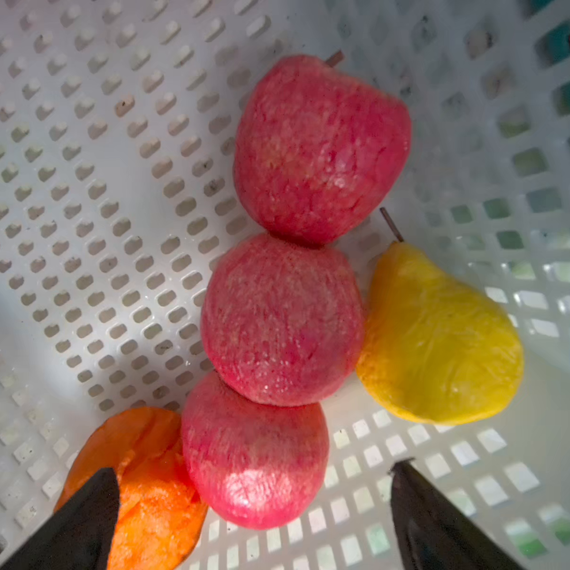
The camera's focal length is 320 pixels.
If the orange at 150,488 tows the yellow pear behind it, which way is the pair heading in the image, right or left?
left
Viewed from the camera, which direction does the orange at 150,488 move if it trades places with the yellow pear: right or left?
right
Would tapping the white basket at 33,207 from the left move it closer to the middle of the image?
yes
